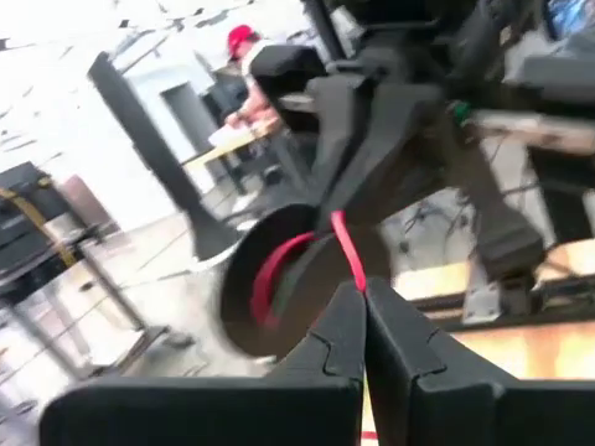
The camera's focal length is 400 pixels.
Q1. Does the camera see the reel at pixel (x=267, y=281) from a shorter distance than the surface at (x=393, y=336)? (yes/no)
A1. no

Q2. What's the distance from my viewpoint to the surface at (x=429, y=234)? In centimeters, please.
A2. Maybe 232.8 cm.

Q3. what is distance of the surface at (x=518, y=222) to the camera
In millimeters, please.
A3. It's 480 mm away.

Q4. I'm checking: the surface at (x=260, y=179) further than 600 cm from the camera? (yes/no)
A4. no

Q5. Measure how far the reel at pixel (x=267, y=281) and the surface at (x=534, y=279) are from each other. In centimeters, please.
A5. I'd say 50.5 cm.

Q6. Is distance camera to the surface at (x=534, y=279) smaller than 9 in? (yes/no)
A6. no

